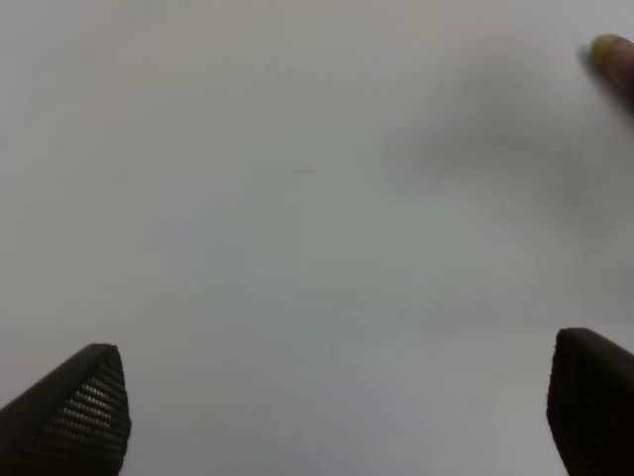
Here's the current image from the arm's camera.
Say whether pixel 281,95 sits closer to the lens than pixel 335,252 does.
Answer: no
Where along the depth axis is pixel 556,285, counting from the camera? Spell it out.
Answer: forty-one centimetres
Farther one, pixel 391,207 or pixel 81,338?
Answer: pixel 391,207
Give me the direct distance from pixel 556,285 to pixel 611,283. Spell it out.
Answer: four centimetres
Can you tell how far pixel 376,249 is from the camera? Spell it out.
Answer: forty-two centimetres
